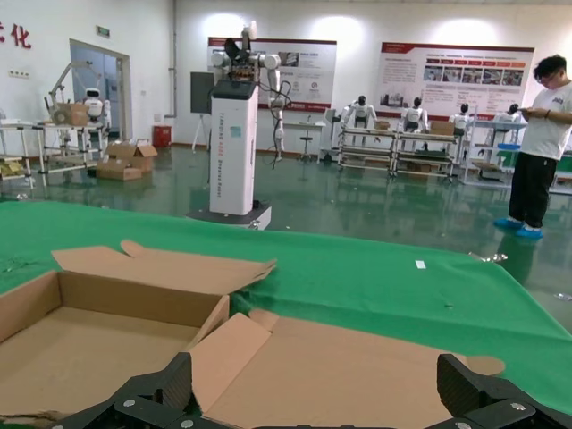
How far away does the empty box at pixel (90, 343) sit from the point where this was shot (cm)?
Close to 41.8 centimeters.
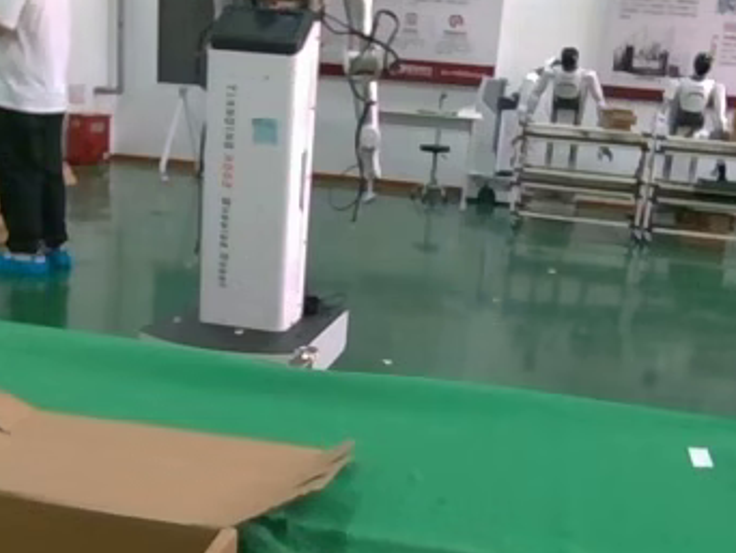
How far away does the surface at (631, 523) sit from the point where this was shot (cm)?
Close to 56.3 centimeters.
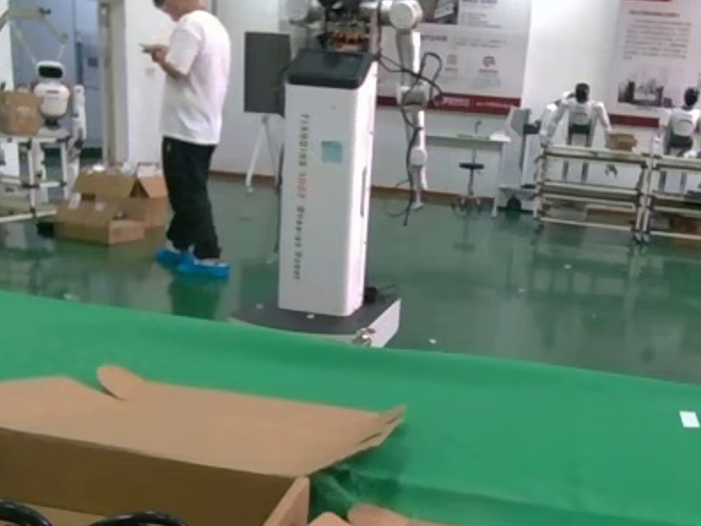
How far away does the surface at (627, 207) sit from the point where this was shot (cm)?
Close to 575.8 centimeters.
